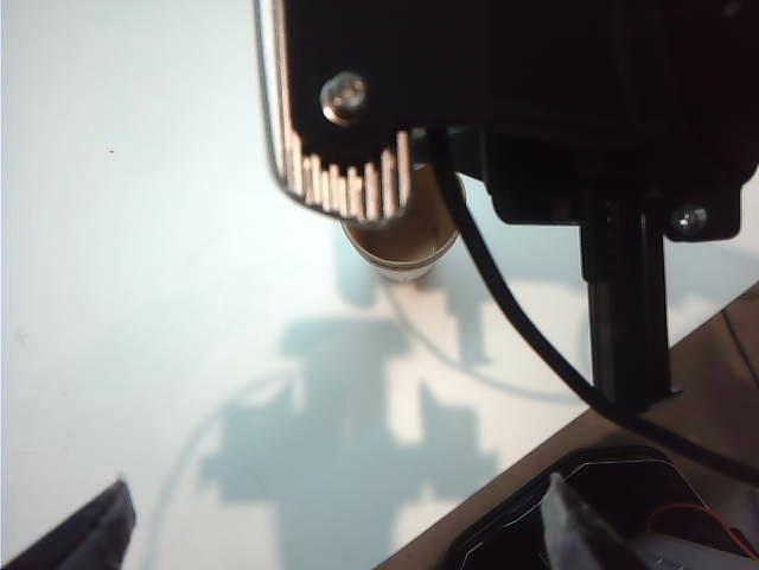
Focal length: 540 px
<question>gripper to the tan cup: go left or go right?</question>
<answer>Right</answer>
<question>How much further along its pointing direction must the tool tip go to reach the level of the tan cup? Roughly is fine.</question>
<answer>Approximately 30cm</answer>
